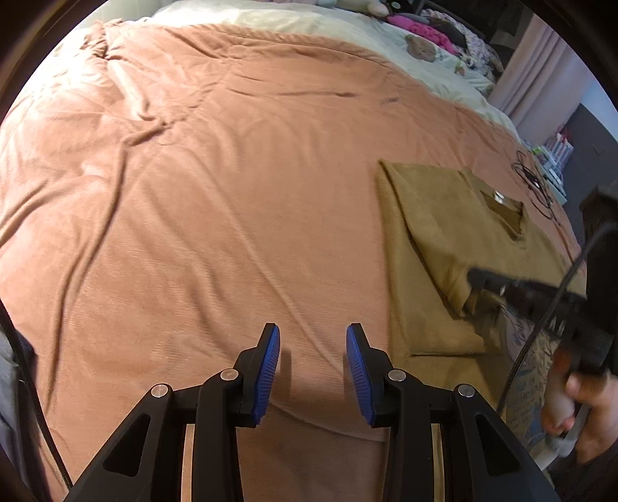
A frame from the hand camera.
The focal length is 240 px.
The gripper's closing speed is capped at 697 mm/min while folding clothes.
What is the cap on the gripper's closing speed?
697 mm/min
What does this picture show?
A gripper with blue fingertips reaches over a bed with an orange-pink cover, where a partly folded olive-tan garment lies near a second, handheld device.
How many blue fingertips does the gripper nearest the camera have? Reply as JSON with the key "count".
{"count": 2}
From where this photo was taken, how far away is the tan T-shirt at [436, 231]? A rough figure will do.
221mm
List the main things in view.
bed, olive-tan garment, gripper, another handheld device, hand, curtain
The tan T-shirt at [436, 231] is how far from the spot at [407, 277]? A rough figure will do.
73mm
Quick one: depth of the spot at [132, 292]? A rough figure will do.
142mm
